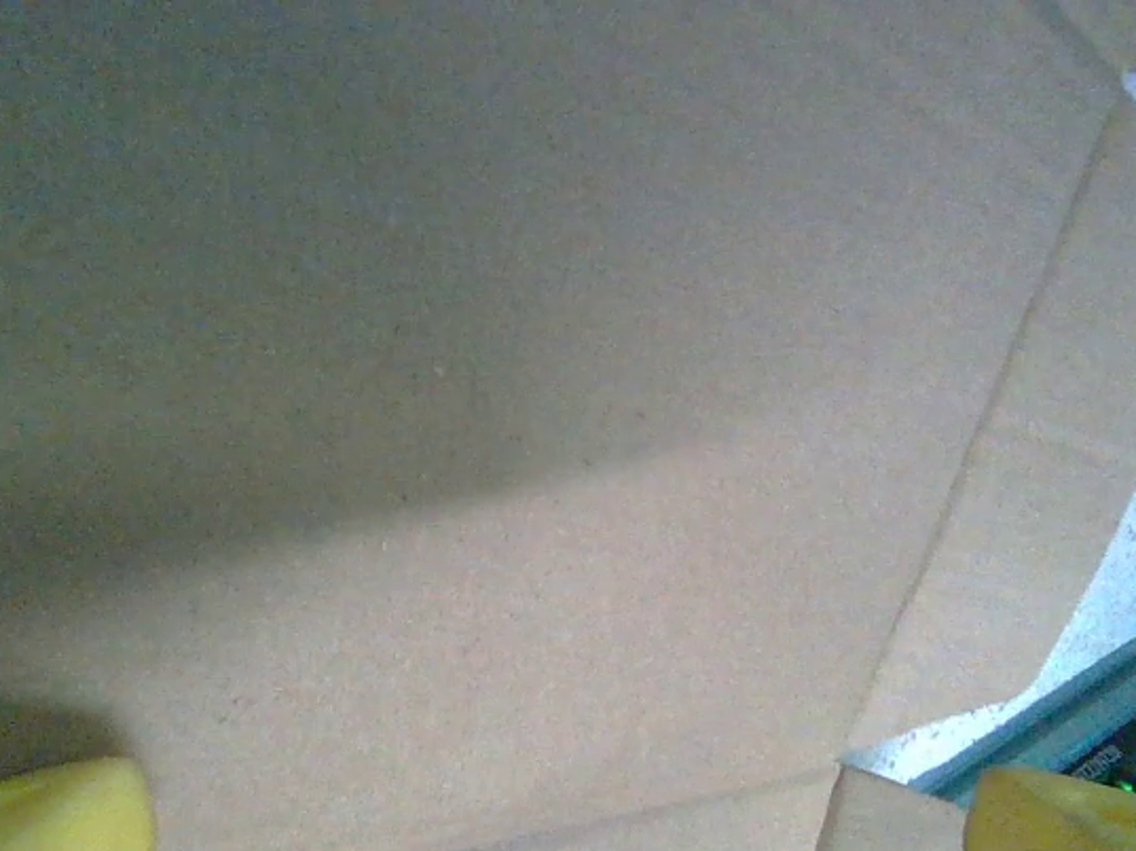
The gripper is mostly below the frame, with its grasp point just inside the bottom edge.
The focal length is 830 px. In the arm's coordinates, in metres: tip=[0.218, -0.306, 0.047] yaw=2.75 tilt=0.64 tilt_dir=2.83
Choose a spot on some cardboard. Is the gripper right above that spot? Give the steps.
Cardboard: pixel (493, 432)
Where the gripper would land: (409, 661)
Gap right in the picture ≈ 0.015 m
Gap up in the picture ≈ 0.032 m
Picture right, in the arm's axes = (cos(yaw), sin(yaw)) = (cos(2.75), sin(2.75)) = (-0.924, 0.382)
Picture up, in the arm's axes = (-sin(yaw), cos(yaw)) = (-0.382, -0.924)
Move = gap right × picture right + gap up × picture up = 0.015 × (-0.924, 0.382) + 0.032 × (-0.382, -0.924) = (-0.026, -0.024) m
Goal = tip + move = (0.218, -0.306) + (-0.026, -0.024) = (0.192, -0.330) m
Distance to move = √((-0.026)² + (-0.024)²) = 0.035 m
Lined up (within 0.02 m)? 0.035 ≥ 0.02, so no
